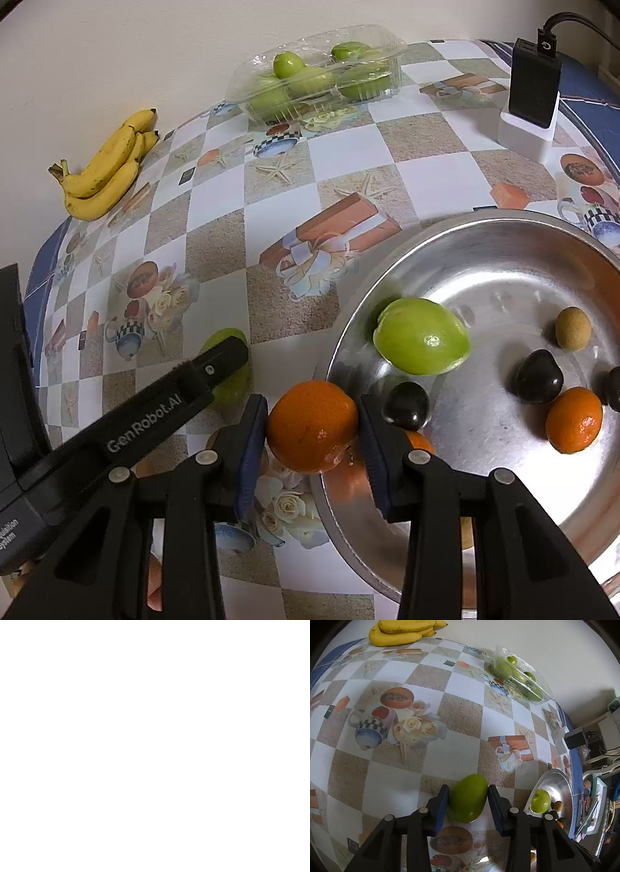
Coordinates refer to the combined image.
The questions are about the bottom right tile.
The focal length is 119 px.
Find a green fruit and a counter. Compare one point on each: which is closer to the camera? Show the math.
Green fruit: pixel (468, 798), depth ≈ 10.8 cm
Counter: pixel (445, 728), depth ≈ 15.0 cm
Depths: 10.8 < 15.0
Answer: green fruit
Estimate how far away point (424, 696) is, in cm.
14.9
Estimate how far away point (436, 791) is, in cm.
12.7
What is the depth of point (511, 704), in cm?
22.1
